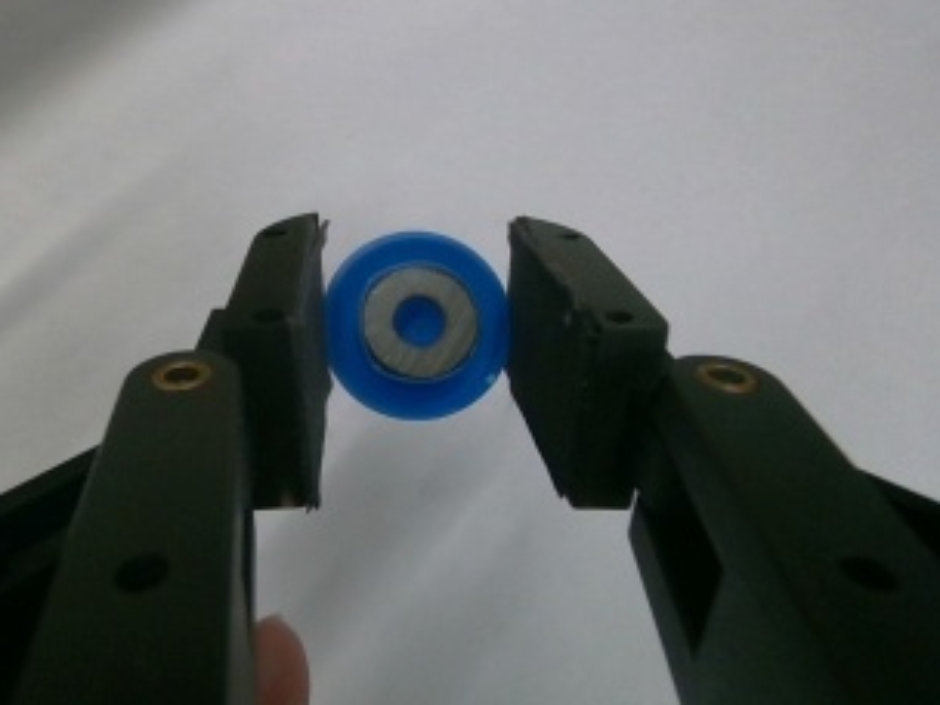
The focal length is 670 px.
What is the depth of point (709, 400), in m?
0.07
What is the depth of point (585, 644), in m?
0.14
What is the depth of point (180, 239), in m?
0.17
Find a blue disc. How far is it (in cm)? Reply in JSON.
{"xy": [406, 397], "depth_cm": 9.8}
